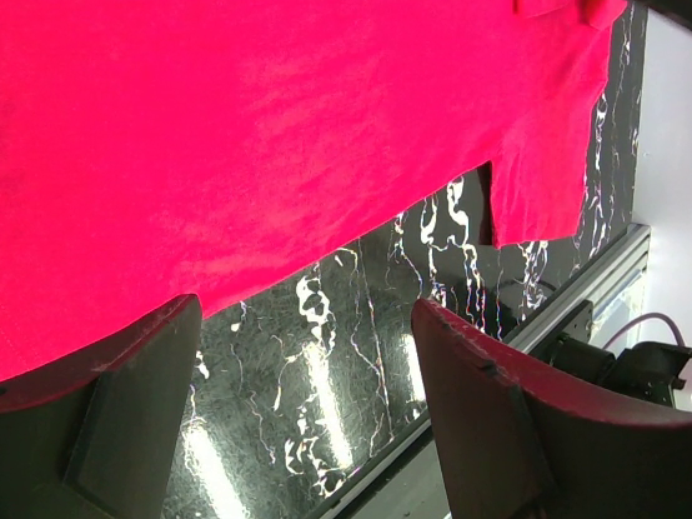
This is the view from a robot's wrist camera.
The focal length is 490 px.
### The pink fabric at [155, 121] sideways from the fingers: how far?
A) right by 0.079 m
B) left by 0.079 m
B

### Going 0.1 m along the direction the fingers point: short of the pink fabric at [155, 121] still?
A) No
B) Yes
B

